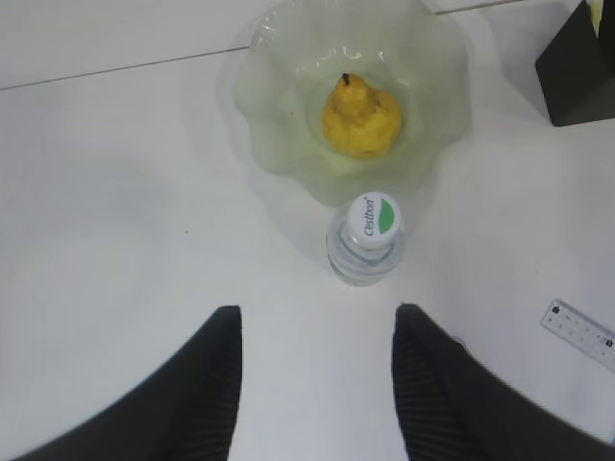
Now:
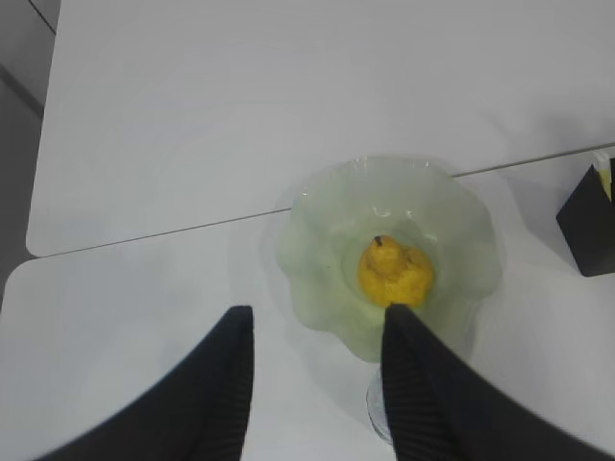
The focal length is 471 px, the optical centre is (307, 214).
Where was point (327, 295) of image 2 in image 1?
[289, 141]
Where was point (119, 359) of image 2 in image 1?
[69, 204]
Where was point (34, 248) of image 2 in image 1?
out of view
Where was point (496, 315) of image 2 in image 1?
[460, 164]
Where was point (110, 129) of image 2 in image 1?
out of view
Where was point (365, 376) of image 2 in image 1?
[325, 218]
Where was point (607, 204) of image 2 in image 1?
[593, 41]
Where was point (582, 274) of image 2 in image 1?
[553, 124]
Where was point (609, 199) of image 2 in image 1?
[596, 36]
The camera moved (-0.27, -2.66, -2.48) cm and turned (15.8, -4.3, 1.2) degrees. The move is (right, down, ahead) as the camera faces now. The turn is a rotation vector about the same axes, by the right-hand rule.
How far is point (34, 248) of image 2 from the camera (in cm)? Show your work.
Match in image 1: out of view, so can't triangulate
Depth by eye ~ 59.5 cm
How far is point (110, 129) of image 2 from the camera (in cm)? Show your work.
Match in image 1: out of view, so can't triangulate
Depth by eye ~ 67.3 cm
